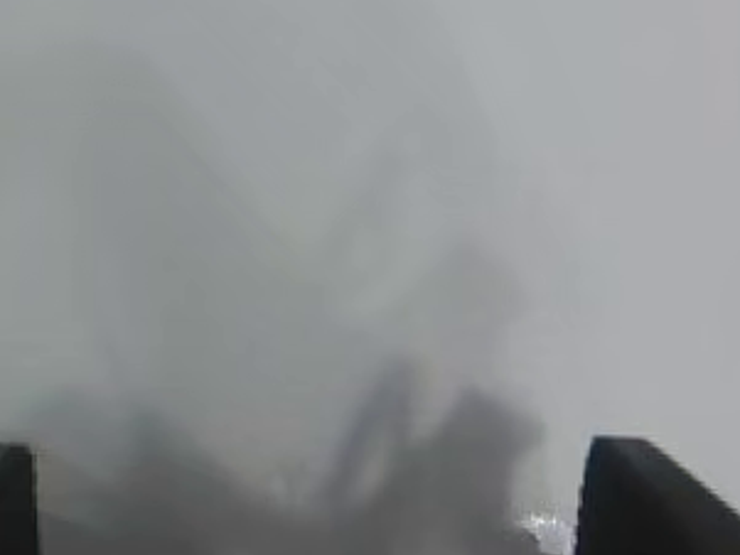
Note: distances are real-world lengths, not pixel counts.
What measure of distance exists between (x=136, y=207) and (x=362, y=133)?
0.08 metres

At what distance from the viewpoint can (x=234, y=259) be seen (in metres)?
0.36

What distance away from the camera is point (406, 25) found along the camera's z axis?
0.40 metres

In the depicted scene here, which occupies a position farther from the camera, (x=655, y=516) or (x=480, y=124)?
(x=480, y=124)

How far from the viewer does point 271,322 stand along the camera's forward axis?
14.40 inches

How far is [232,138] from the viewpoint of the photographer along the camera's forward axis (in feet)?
1.21

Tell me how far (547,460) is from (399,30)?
0.15m

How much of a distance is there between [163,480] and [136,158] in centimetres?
9.4

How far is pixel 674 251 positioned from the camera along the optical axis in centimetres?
42.6

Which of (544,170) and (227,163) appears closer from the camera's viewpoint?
(227,163)

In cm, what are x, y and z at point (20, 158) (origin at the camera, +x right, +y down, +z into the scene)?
(-10.0, -3.4, 34.3)

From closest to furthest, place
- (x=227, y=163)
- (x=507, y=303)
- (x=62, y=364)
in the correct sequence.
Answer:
1. (x=62, y=364)
2. (x=227, y=163)
3. (x=507, y=303)

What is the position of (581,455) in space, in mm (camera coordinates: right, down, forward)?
(68, 57, 400)

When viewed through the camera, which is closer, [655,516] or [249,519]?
[655,516]

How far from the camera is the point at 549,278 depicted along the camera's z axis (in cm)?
40.6

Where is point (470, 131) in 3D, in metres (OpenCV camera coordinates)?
(0.033, -0.049, 0.402)

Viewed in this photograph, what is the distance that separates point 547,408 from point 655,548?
0.30 meters

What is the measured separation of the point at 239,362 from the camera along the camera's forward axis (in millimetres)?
360

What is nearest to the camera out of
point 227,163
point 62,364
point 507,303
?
point 62,364

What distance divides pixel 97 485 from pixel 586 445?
0.16 m

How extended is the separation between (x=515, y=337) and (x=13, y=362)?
6.26 inches

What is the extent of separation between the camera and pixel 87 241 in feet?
1.14

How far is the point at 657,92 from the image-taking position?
0.43 meters
